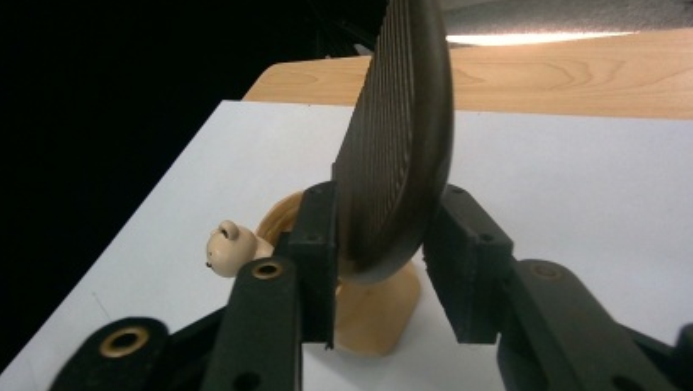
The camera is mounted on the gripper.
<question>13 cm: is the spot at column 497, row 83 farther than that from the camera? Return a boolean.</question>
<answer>true</answer>
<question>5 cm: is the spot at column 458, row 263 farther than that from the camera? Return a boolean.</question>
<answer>true</answer>
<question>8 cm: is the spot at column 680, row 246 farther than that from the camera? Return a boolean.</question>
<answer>true</answer>
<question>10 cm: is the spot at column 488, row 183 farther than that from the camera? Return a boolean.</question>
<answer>true</answer>
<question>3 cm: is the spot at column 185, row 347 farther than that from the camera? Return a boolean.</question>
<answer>true</answer>
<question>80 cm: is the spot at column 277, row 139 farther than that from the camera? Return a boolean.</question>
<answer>false</answer>
